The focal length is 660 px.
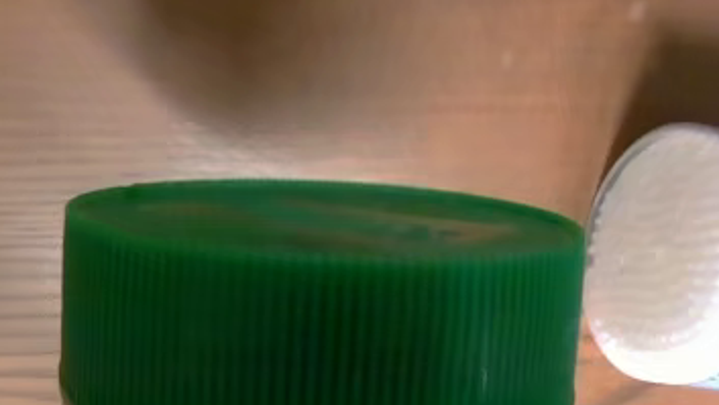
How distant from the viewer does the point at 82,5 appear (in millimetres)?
184

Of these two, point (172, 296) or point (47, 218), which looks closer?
point (172, 296)

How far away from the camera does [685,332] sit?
184 mm

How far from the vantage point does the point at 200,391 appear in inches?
2.41

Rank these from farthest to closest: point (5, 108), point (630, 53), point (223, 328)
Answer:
1. point (630, 53)
2. point (5, 108)
3. point (223, 328)

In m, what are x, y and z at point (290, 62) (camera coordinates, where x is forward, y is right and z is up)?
(0.200, -0.021, 0.042)

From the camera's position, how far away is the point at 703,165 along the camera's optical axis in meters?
0.19

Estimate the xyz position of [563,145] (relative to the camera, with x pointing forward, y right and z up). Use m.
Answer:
(0.226, 0.066, 0.019)

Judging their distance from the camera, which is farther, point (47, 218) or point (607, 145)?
point (607, 145)

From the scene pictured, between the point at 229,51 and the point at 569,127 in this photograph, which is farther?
the point at 569,127

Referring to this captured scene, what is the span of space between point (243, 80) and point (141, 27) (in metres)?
0.03

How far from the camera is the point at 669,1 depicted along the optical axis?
21.6 centimetres

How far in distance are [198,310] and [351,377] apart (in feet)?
0.05

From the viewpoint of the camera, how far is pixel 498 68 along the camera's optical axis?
213mm

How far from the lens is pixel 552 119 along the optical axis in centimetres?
22.2

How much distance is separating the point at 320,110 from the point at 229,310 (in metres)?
0.15

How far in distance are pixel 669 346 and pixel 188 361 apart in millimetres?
165

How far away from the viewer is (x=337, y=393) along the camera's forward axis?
0.199 ft

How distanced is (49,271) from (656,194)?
190mm

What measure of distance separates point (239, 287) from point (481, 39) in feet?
0.55

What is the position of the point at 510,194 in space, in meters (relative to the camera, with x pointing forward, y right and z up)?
(0.228, 0.050, 0.003)

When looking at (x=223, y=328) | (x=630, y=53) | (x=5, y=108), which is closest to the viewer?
(x=223, y=328)

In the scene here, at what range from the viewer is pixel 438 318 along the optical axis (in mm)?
63
